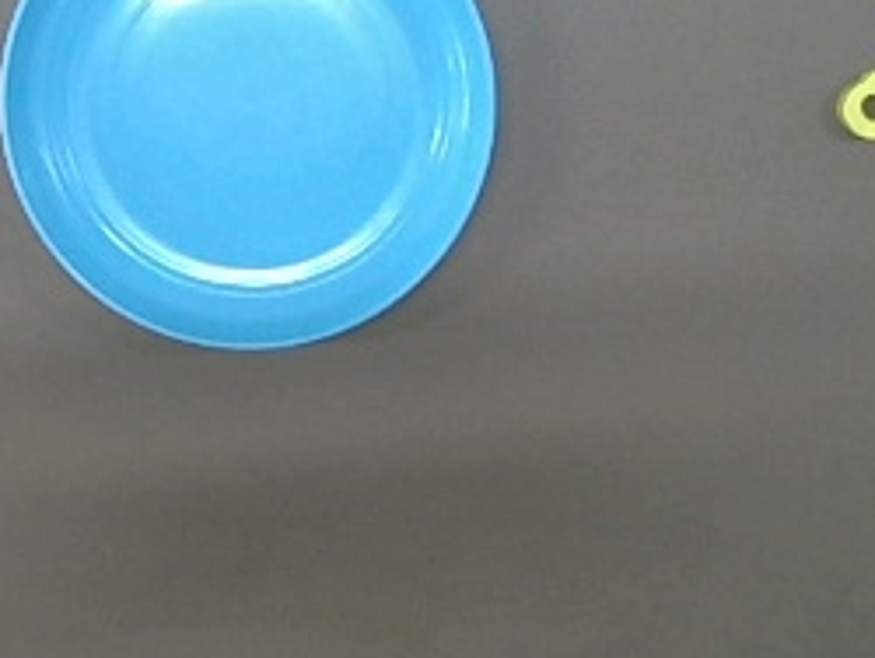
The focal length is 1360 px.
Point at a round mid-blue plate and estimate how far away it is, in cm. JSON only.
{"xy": [246, 64], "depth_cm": 55.7}
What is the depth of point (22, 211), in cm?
57.3
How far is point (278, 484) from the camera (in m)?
0.585
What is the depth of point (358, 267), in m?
0.559
